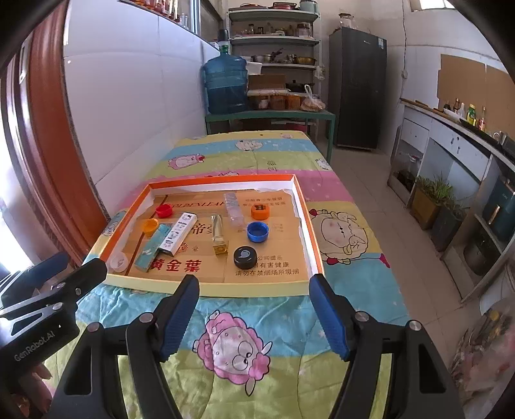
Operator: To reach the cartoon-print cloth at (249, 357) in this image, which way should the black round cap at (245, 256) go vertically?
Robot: Down
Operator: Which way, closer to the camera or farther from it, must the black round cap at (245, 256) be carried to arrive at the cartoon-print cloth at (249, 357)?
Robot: Closer
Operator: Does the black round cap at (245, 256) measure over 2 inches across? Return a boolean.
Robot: False
